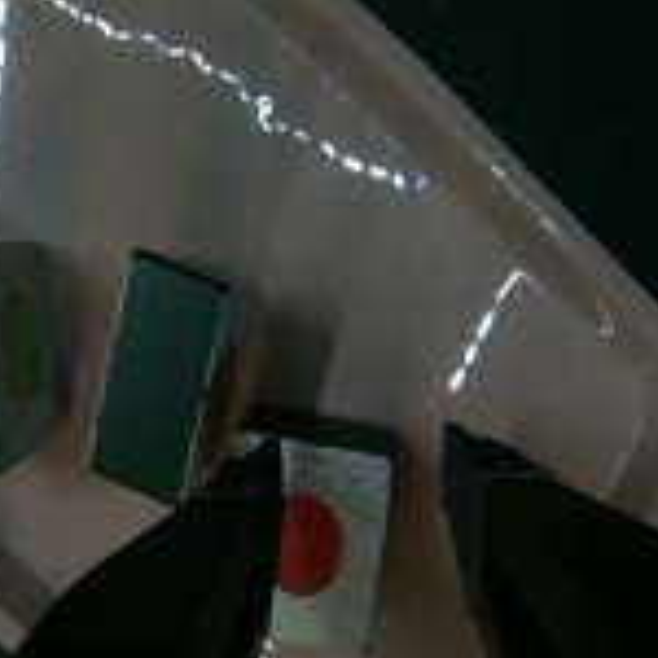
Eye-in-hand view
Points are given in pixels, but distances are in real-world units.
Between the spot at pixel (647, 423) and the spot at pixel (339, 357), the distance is 3.4 inches.
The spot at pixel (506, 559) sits 4.2 inches from the camera.
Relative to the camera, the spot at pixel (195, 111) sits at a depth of 7.4 inches.
